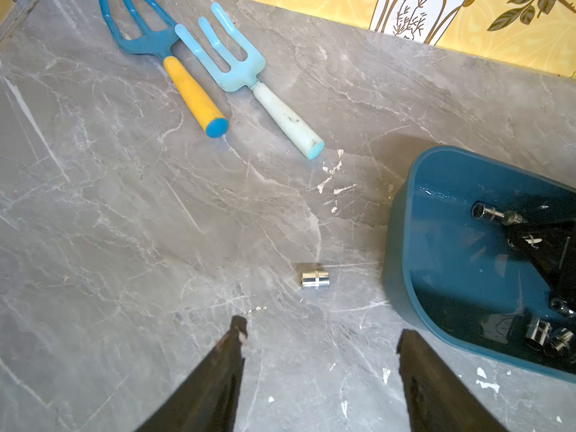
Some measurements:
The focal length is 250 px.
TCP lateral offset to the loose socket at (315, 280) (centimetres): left by 0.2
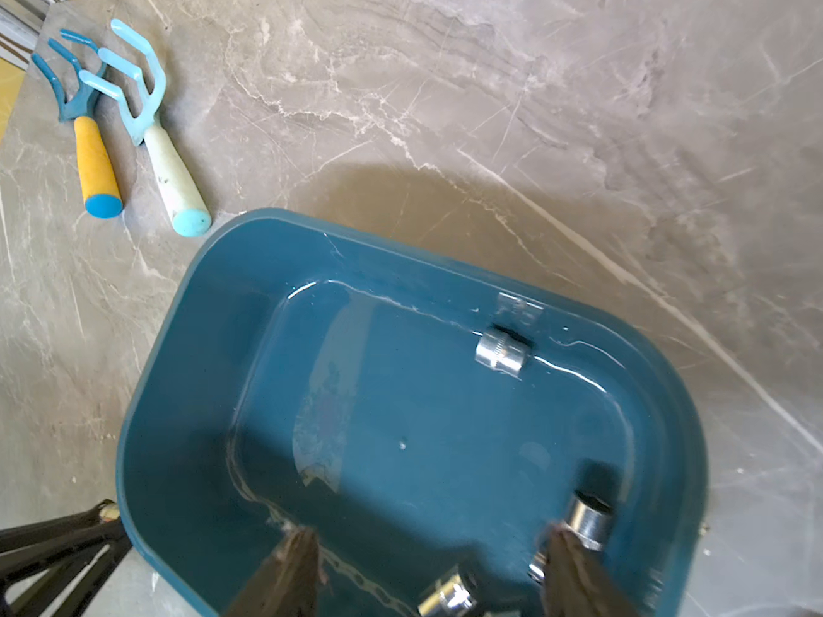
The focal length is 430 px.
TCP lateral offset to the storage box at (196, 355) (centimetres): left by 12.5
